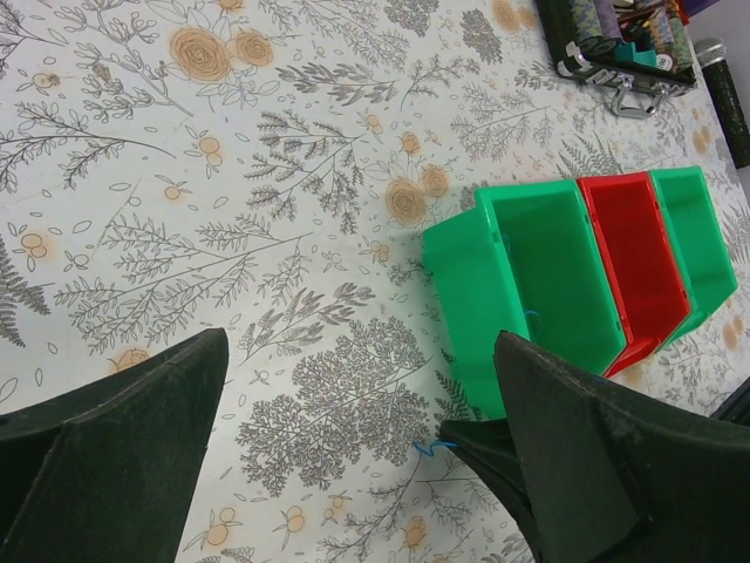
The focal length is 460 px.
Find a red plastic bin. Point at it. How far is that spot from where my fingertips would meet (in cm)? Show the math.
Where the fingertips would meet: pixel (361, 341), depth ≈ 14.9 cm
Red plastic bin: pixel (649, 293), depth ≈ 44.8 cm
Forward = object depth − fingertip depth = 44.8 − 14.9 = 29.9 cm
Right of the fingertips ≈ 28.1 cm
Down from the fingertips ≈ -1.0 cm
Straight-line distance = √(forward² + right² + down²) = √(29.9² + 28.1² + (-1.0)²) = 41.0 cm
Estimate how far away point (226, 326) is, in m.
0.28
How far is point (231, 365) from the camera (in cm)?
28.1
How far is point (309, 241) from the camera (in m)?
0.33
